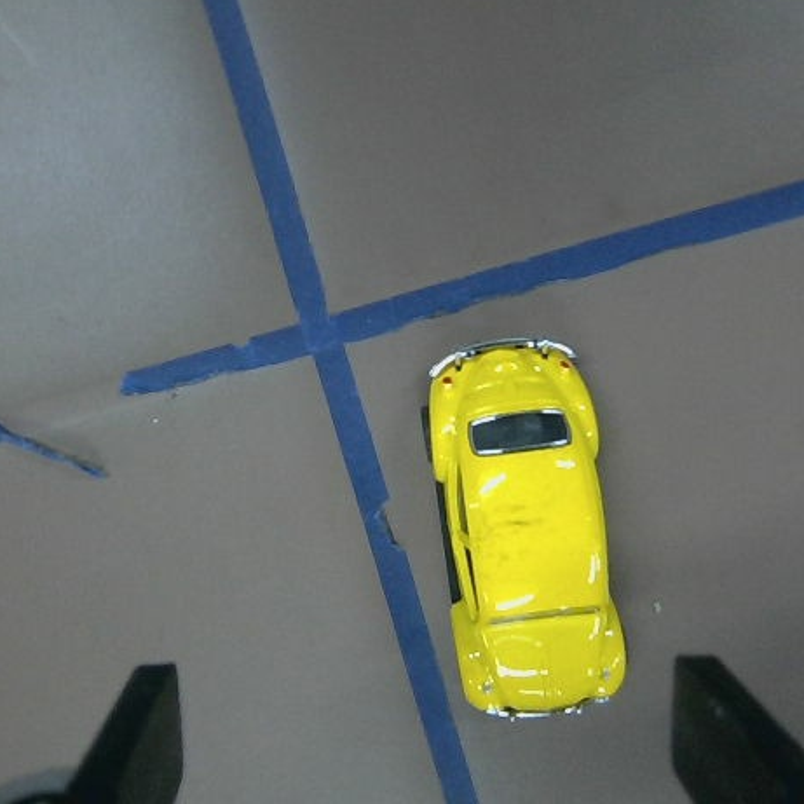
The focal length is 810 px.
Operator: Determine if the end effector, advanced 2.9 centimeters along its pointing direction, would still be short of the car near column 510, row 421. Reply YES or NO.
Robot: YES.
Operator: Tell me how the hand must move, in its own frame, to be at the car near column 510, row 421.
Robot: Right: 2.7 centimeters, up: 4.4 centimeters, forward: 5.7 centimeters.
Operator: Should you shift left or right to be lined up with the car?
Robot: right
